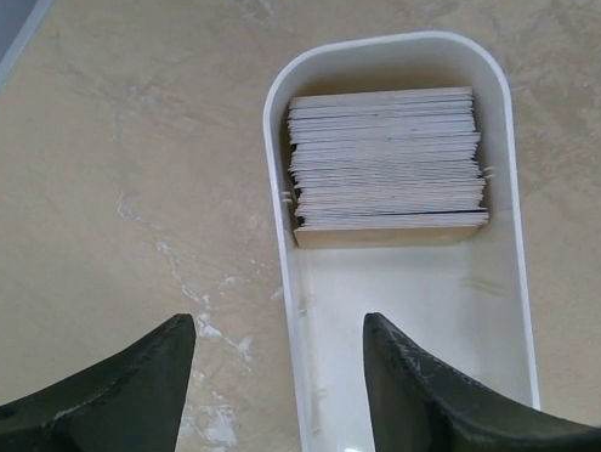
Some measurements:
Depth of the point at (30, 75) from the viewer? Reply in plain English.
About 29.7cm.
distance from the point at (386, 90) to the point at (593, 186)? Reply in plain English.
About 13.7cm, straight-line.
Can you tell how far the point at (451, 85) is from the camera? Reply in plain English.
About 22.1cm from the camera.
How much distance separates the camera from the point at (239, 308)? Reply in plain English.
Roughly 27.9cm from the viewpoint.
